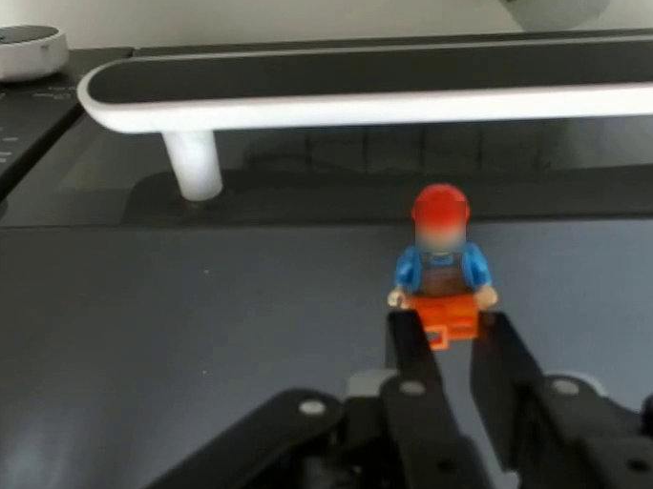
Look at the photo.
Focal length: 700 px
Q: Tell me how far into the scene the protruding handle seen at <500, 78> sits, measured from the camera. Use centimeters. Use a full sentence.
A: The camera's distance to the protruding handle seen at <500, 78> comes out to 16.8 cm.
Q: Estimate how far from the lens point <62, 431> is. Use centimeters. Use a full sentence.
A: The distance from the camera to point <62, 431> is 21.8 cm.
Q: Point <550, 354> and the protruding handle seen at <500, 78>: distance? Use centimeters. Use a full sentence.
A: distance from point <550, 354> to the protruding handle seen at <500, 78> is roughly 8.0 cm
Q: Between point <550, 354> and point <95, 149>, which is further from where the shot was taken? Use a full sentence.
A: Out of point <95, 149> and point <550, 354>, the one further from the camera is point <95, 149>.
Q: What's the camera depth reading for point <76, 301>? Use centimeters. Use a full sentence.
A: The depth at point <76, 301> is 19.7 cm.
